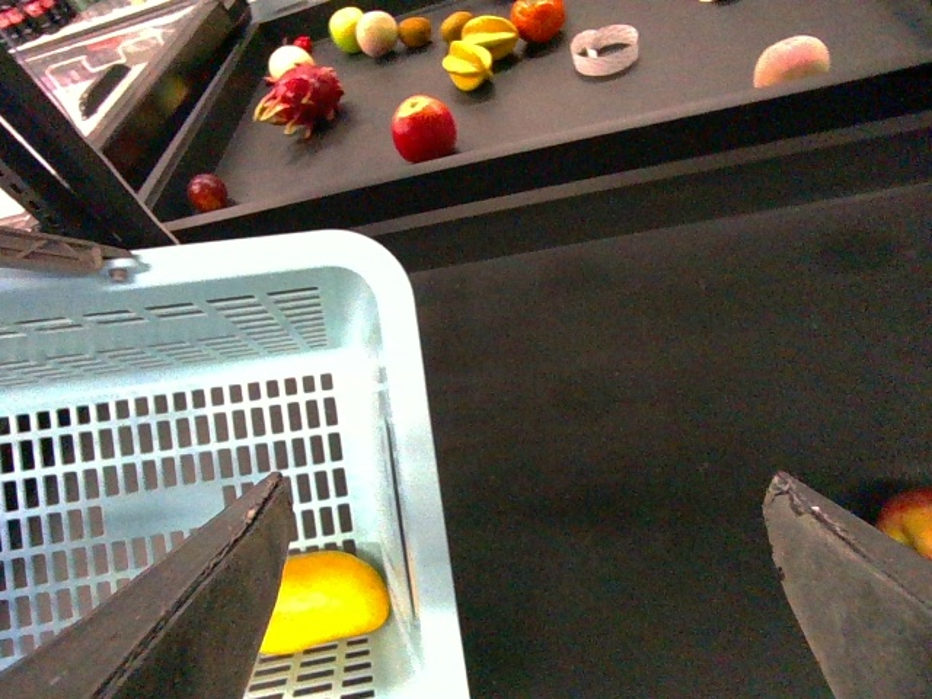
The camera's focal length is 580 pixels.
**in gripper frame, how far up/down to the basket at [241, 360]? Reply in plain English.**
The gripper's vertical error to the basket at [241, 360], expressed in its own frame, is 5.8 inches down.

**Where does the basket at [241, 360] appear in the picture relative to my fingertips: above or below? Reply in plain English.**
In the picture, the basket at [241, 360] is above the fingertips.

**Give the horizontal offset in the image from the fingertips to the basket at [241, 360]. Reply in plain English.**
I need to move sideways to line up with the basket, and the move is 7.0 inches to the left.

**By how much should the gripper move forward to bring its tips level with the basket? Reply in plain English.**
Only counting the approach direction, the basket is forward of the fingertip plane by 11.6 inches.

